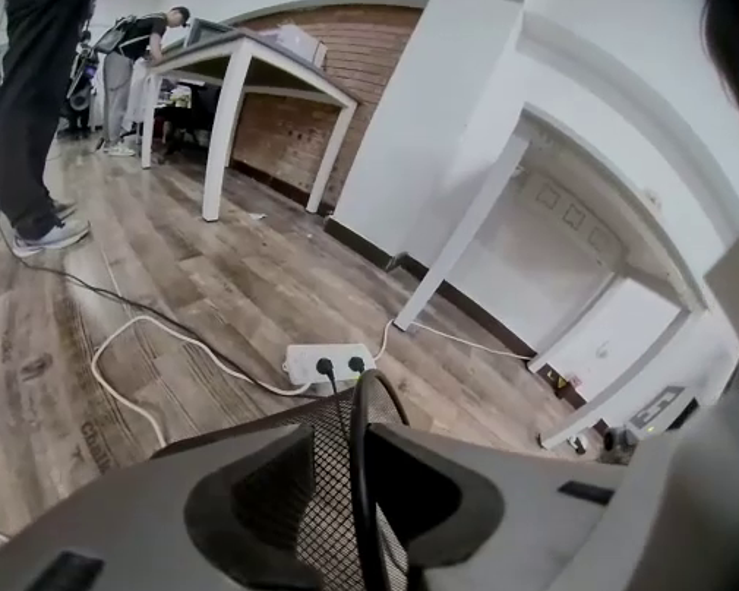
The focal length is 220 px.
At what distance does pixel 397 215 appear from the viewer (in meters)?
1.061

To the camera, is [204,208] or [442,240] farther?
[442,240]

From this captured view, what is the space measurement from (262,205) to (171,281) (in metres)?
0.888

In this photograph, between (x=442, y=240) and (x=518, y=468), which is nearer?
(x=518, y=468)

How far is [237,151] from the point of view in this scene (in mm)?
1593

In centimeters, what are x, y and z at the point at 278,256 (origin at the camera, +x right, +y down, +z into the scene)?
(-35.4, -15.8, 81.8)

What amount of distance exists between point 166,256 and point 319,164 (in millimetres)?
1157

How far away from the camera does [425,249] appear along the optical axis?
4.024ft

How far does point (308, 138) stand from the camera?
1.311 meters

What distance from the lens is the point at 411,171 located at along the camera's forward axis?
96.3 cm

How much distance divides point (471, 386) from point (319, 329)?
57.4 cm

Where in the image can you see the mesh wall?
(328, 522)

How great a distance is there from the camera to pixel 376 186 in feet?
3.448

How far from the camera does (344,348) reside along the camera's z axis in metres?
0.547

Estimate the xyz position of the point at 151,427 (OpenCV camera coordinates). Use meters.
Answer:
(-0.356, 0.218, 0.222)

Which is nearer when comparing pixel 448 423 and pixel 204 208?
pixel 448 423

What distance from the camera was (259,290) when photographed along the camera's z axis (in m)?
0.618

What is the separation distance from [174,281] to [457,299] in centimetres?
127.2
